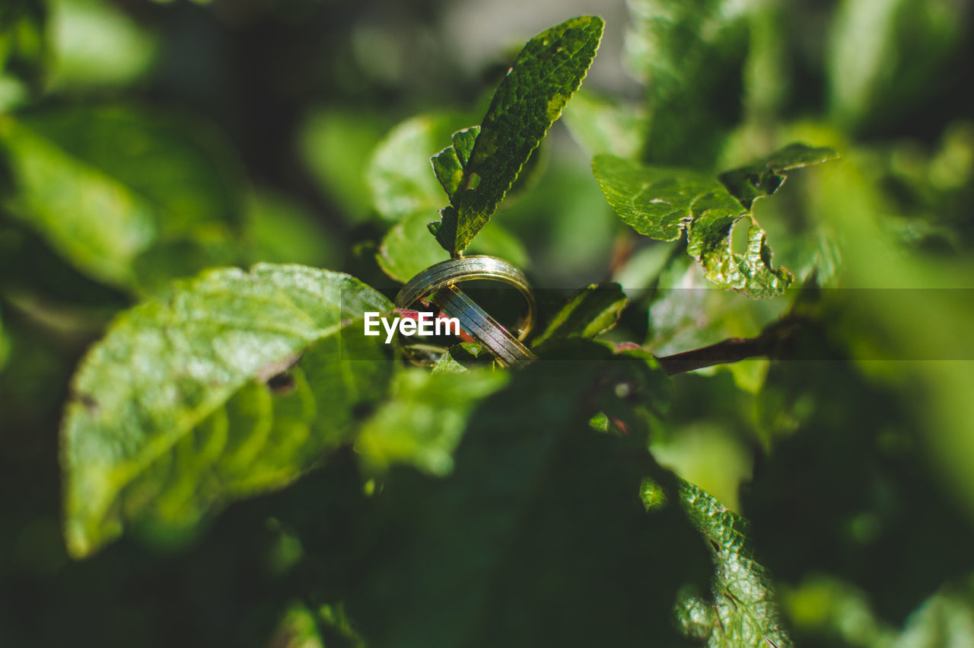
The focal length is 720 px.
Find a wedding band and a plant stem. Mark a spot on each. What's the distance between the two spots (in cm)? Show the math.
Wedding band: at (469, 274), depth ≈ 11.4 cm
Plant stem: at (730, 350), depth ≈ 13.4 cm
Offset in the image plane ≈ 5.0 cm
Depth offset = 13.4 - 11.4 = 2.0 cm
Straight-line distance = sqrt(offset in the image plane^2 + depth offset^2) = sqrt(5.0^2 + 2.0^2) = 5.4 cm
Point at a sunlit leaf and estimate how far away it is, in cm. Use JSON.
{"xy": [216, 396], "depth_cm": 10.9}
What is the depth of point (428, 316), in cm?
12.1
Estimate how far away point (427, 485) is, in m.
0.101
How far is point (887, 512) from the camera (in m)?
0.174
